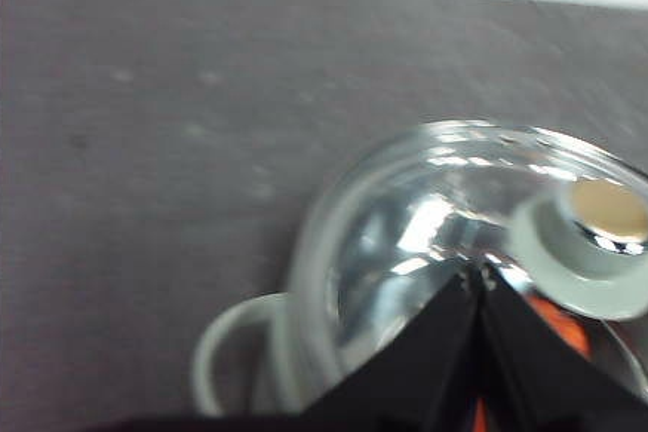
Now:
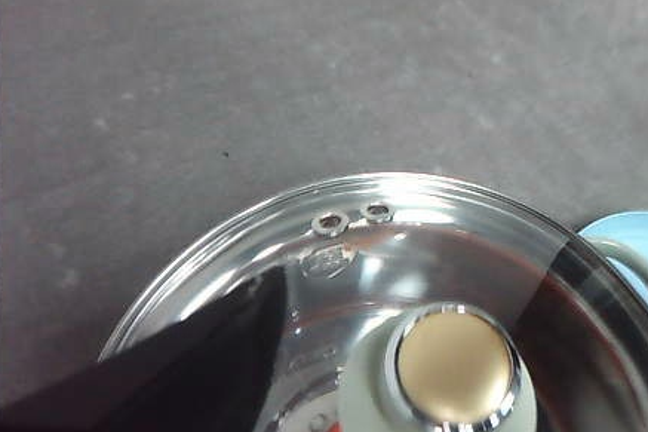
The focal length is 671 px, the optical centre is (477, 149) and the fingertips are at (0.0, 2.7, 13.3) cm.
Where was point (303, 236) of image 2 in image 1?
[487, 148]
